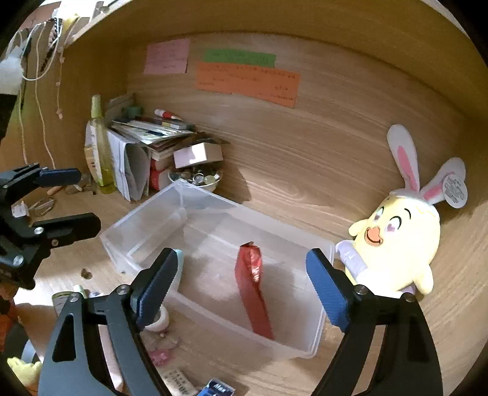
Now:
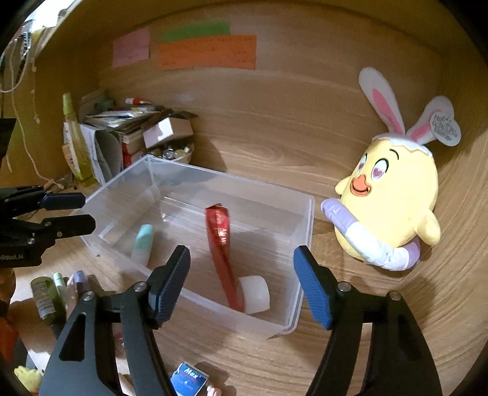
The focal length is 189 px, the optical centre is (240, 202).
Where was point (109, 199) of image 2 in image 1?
[141, 219]
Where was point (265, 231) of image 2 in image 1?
[285, 265]
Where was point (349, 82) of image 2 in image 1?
[379, 136]
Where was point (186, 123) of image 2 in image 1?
[218, 149]
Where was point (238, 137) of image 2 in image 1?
[267, 171]
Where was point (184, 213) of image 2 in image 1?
[211, 241]
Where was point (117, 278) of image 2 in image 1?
hidden
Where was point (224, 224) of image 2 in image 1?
[257, 262]
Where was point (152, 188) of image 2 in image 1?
[180, 210]
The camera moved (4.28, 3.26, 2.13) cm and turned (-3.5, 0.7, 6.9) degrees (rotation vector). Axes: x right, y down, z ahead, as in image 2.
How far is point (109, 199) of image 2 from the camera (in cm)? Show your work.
Same point in image 1: (141, 219)
Lens distortion: too large to triangulate
Depth: about 21.4 cm
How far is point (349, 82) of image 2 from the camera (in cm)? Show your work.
Same point in image 1: (379, 136)
Lens distortion: too large to triangulate
Depth: about 21.0 cm
